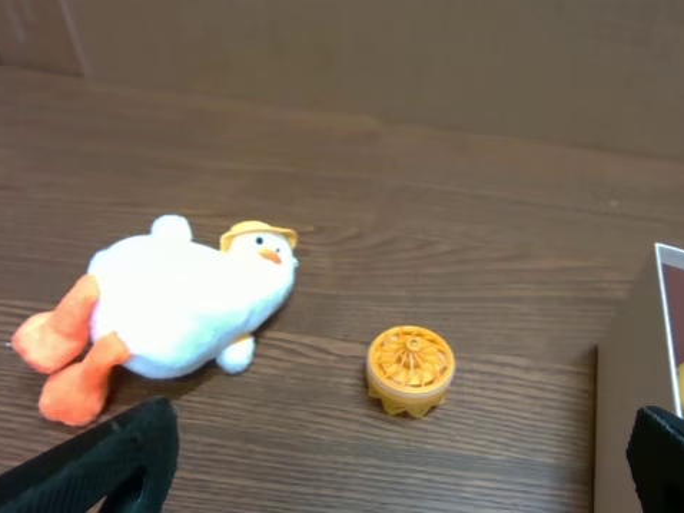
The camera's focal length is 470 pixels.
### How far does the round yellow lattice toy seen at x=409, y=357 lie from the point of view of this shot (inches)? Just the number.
10.7

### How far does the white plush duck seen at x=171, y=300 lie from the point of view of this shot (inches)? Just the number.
9.3

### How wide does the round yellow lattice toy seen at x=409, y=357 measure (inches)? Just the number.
2.0

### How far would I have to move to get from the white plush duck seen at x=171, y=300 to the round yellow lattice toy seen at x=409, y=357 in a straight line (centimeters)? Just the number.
13.3

